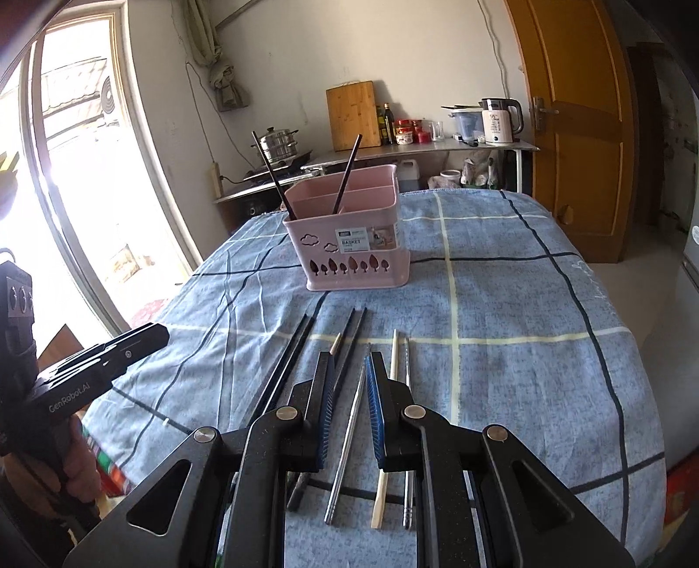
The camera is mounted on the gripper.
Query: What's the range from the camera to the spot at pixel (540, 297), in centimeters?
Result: approximately 25.8 centimeters
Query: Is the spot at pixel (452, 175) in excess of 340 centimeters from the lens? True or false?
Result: false
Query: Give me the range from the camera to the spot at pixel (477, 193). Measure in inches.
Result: approximately 21.4 inches
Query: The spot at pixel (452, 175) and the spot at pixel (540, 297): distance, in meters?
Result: approximately 1.396 meters
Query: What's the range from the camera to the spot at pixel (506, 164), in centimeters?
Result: approximately 125.5 centimeters
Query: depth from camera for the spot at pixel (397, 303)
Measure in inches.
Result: approximately 12.5 inches
